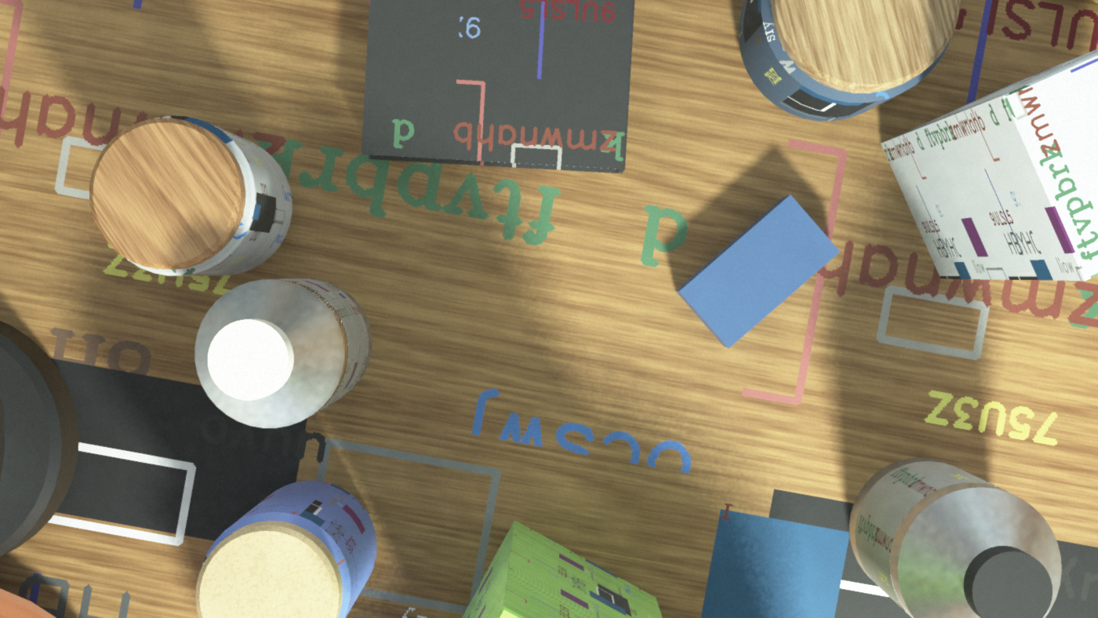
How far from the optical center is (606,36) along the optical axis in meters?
0.723

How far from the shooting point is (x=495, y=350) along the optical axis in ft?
2.489

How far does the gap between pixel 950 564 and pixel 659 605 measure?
170mm

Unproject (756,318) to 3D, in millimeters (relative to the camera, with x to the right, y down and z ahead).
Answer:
(93, 4, 735)

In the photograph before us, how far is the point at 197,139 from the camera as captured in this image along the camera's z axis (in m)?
0.636

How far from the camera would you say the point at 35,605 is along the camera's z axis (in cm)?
73.6

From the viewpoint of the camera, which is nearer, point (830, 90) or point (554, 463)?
point (830, 90)

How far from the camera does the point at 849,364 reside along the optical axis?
0.759m

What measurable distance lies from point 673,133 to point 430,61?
0.388 ft

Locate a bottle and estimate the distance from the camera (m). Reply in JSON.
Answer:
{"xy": [954, 544], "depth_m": 0.635}

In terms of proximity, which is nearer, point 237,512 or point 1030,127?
point 1030,127

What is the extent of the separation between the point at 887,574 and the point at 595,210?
0.211 meters

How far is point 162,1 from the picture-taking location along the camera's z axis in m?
0.755

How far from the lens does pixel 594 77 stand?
28.48 inches

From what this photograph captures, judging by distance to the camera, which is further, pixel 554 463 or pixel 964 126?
pixel 554 463

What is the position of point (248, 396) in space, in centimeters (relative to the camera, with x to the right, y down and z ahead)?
(-11.2, 3.2, 60.7)

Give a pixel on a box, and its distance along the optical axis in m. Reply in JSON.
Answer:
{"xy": [1009, 179], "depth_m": 0.587}

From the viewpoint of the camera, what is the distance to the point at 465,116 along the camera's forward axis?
2.375 ft

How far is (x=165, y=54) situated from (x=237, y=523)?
23.3 cm
